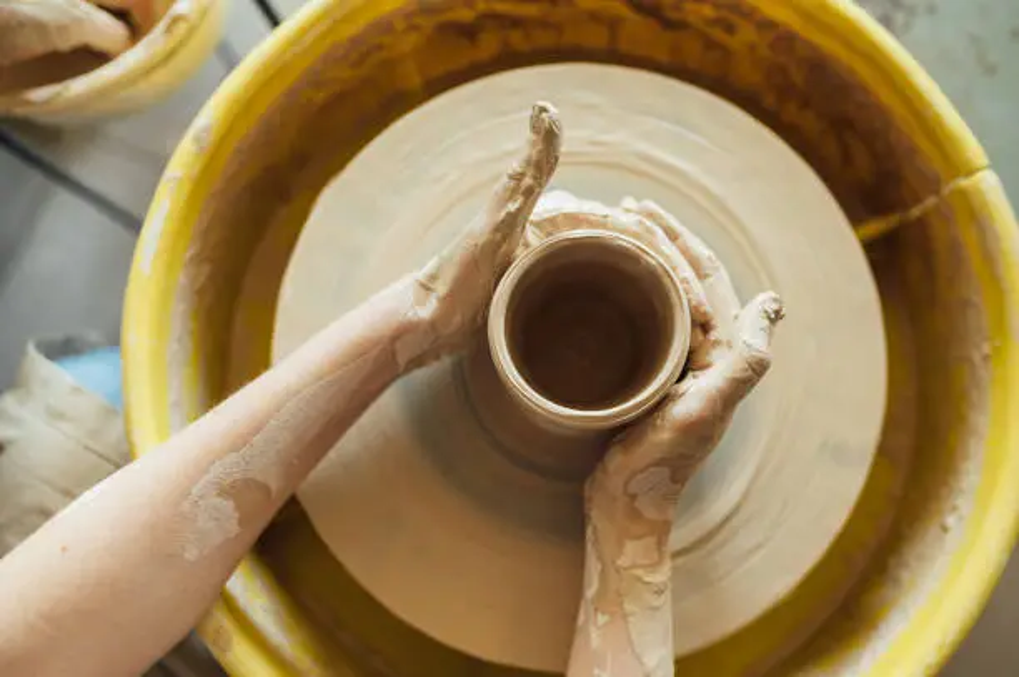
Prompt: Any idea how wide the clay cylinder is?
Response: About 96 millimeters

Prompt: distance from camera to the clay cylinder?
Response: About 694 millimeters

